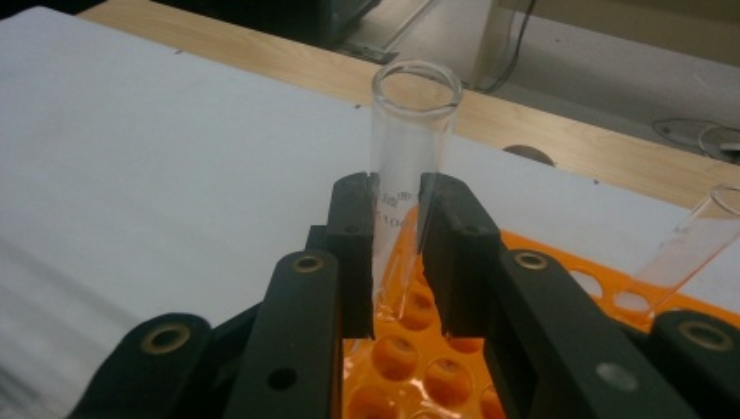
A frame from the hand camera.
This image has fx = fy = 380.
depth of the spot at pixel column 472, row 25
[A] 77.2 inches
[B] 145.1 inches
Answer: [A] 77.2 inches
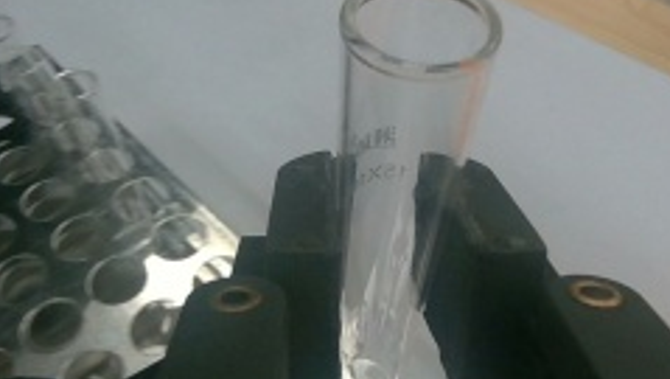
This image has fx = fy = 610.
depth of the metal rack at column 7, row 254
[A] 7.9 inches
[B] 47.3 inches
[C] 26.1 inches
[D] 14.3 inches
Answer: [A] 7.9 inches
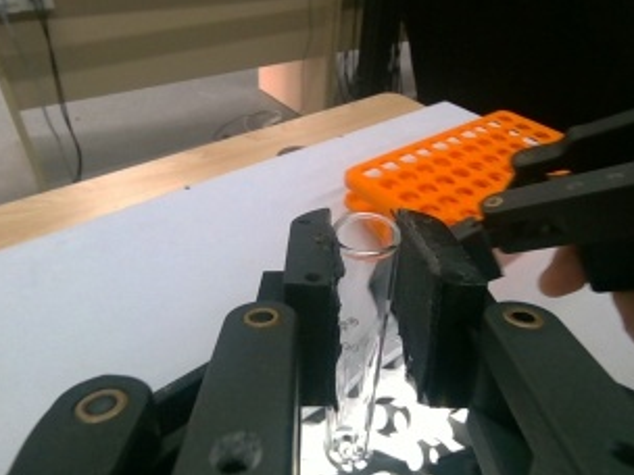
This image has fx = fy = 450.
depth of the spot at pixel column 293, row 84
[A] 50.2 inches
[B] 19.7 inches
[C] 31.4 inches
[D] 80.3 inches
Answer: [D] 80.3 inches
